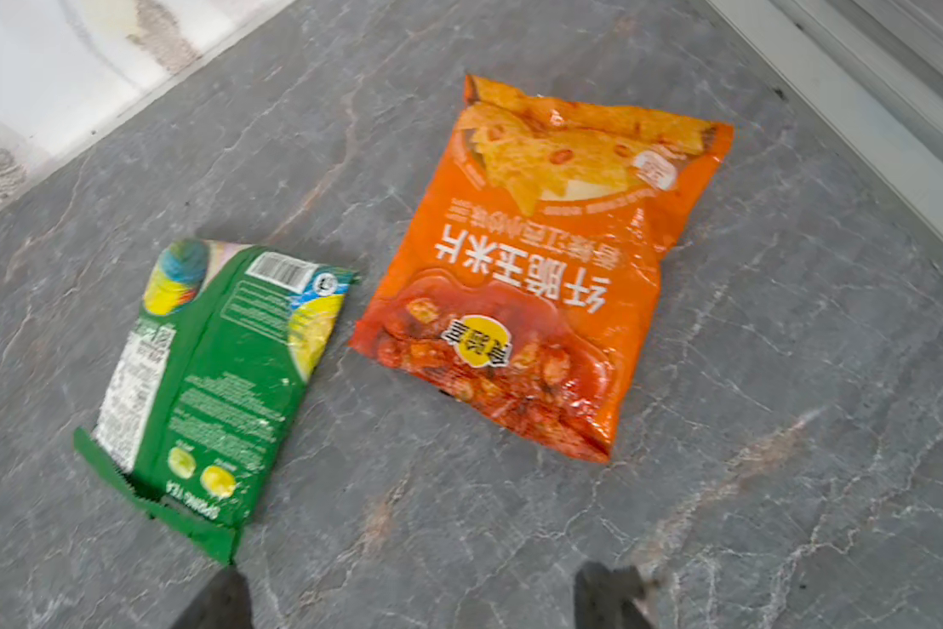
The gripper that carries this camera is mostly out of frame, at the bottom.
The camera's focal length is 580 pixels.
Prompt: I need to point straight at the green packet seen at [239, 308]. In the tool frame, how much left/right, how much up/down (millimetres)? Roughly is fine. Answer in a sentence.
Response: Aligning the claw with the green packet seen at [239, 308] in the gripper's frame takes 83 mm left and 63 mm down.

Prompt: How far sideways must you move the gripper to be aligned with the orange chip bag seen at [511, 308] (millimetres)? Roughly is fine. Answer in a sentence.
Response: For the fingers to line up with the orange chip bag, the hand should shift 50 mm right.

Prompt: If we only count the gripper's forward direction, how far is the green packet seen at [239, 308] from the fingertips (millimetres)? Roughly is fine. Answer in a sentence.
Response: Moving straight along its axis, the tool tip reaches the level of the green packet after 199 mm.

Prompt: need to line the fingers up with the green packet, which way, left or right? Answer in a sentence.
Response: To center on the green packet, the arm must translate left.

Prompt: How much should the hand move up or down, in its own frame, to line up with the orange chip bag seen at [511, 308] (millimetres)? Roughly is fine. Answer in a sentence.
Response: The up/down move of the end effector in its own frame that lines it up with the orange chip bag seen at [511, 308] is 41 mm down.

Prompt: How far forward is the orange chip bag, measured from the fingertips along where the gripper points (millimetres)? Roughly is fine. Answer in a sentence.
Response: Projected onto the approach axis, the distance from the fingertips to the orange chip bag comes to 160 mm.

